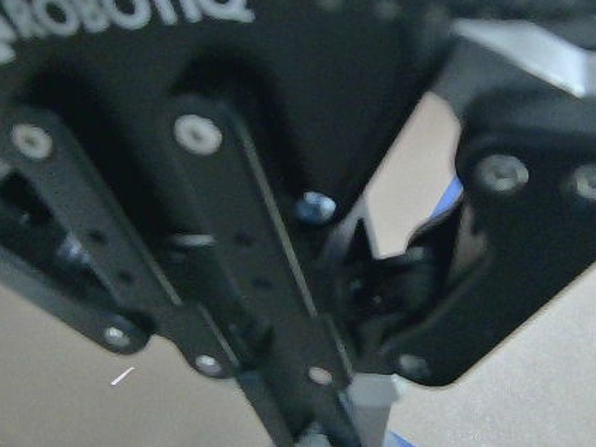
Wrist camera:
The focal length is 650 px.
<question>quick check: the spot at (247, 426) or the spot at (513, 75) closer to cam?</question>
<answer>The spot at (513, 75)</answer>
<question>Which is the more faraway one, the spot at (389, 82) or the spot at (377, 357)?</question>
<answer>The spot at (377, 357)</answer>
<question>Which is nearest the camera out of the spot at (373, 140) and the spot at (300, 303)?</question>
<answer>The spot at (373, 140)</answer>
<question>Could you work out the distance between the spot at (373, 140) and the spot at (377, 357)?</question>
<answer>Around 1.8 inches</answer>
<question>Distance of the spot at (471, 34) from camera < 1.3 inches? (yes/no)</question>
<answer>No</answer>
